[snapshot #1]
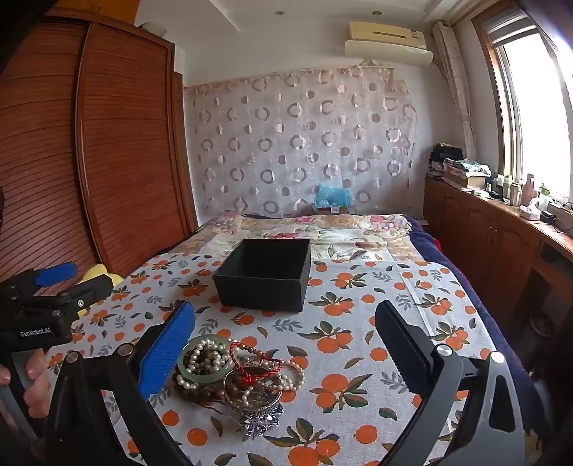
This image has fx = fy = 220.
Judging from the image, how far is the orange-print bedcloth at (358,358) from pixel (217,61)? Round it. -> 106 in
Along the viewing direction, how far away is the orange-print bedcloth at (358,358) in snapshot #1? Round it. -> 9 in
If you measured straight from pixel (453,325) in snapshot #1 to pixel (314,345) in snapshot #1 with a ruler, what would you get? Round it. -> 8 in
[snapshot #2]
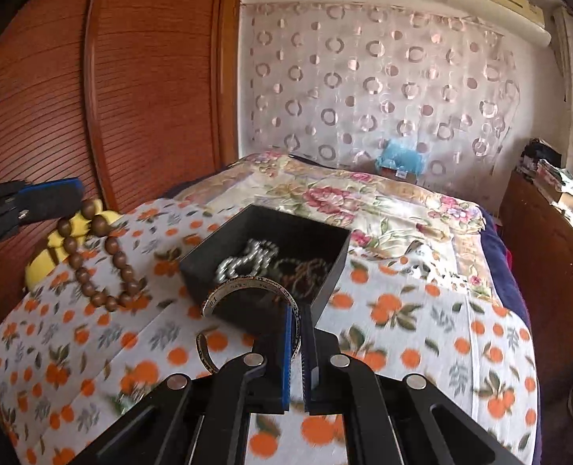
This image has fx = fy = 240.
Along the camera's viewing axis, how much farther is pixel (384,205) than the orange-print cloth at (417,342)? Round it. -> 33 in
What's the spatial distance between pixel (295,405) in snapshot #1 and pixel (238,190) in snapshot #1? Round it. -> 88 in
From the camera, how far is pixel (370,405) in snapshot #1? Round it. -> 6 in
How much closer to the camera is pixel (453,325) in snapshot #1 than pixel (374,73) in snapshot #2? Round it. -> 50 in
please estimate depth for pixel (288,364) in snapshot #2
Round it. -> 3 in
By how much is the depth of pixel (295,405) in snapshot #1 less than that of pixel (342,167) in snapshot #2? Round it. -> 73 in
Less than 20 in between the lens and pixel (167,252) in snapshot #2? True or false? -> true
